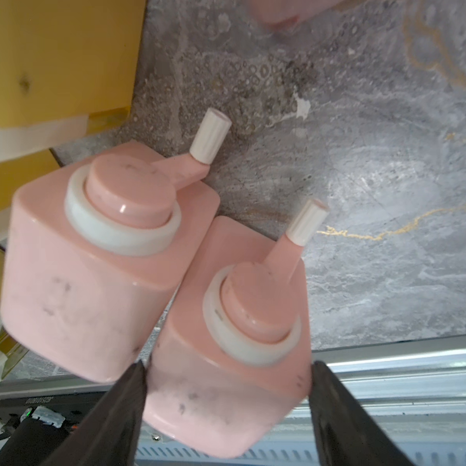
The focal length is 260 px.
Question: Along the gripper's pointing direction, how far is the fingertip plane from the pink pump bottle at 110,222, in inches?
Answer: Around 0.2 inches to go.

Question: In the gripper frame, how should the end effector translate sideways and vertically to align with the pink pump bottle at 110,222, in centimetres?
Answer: Move the gripper 3.5 centimetres left and 5.6 centimetres up.

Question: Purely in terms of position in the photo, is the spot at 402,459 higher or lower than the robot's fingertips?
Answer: The spot at 402,459 is lower in the photo.

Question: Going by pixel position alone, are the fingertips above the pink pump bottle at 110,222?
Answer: No.

